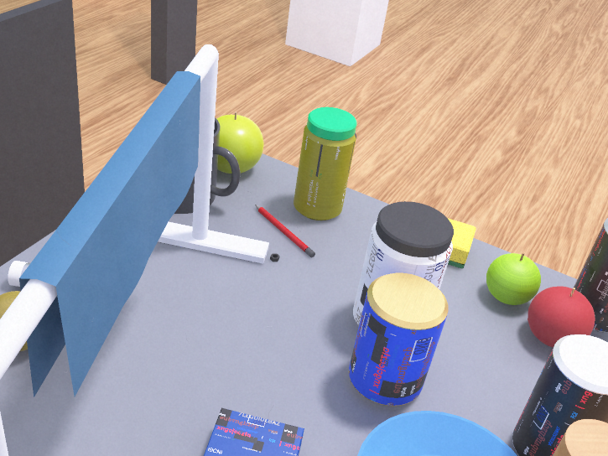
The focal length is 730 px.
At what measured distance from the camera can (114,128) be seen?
8.276ft

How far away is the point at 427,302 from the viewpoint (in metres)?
0.652

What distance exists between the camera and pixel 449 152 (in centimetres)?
269.2

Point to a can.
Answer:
(397, 338)

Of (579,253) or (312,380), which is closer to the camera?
(312,380)

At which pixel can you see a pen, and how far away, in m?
[286, 231], 0.881 m

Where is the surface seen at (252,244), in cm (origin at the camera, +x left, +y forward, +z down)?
(6.0, 84.4, 1.9)

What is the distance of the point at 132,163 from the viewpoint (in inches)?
20.53

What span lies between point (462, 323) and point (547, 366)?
0.186 metres

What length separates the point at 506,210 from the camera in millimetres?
2422

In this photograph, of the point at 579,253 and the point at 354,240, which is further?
the point at 579,253

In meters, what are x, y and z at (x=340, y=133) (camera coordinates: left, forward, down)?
(-0.043, 0.843, -0.109)

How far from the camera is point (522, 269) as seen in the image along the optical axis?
0.804 metres

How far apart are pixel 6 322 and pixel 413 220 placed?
42.4 cm

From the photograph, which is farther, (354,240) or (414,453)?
(354,240)

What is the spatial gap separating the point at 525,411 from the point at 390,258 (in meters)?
0.183

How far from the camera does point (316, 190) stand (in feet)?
2.909

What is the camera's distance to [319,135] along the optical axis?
2.780 feet

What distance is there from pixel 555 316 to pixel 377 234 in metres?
0.211
